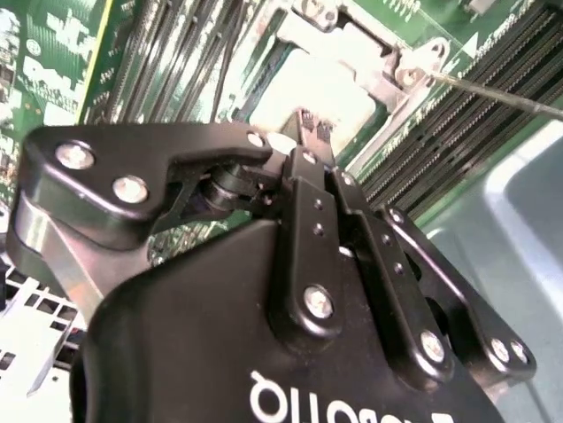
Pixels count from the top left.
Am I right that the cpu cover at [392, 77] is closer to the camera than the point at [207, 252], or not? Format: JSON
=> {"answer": false}
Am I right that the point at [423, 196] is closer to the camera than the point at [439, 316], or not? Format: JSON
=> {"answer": false}
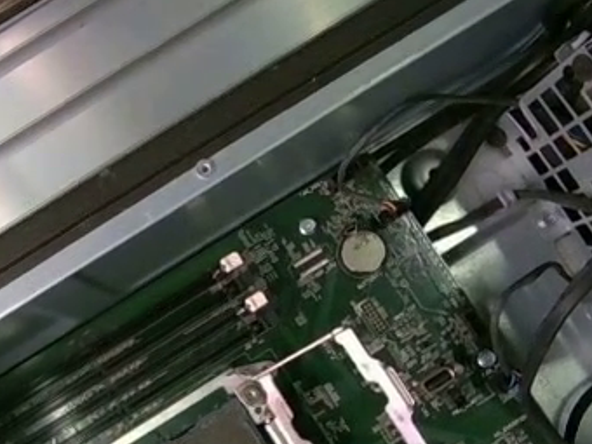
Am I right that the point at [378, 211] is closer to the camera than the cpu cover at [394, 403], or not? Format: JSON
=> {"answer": false}
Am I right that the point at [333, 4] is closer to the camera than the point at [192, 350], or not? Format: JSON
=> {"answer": false}
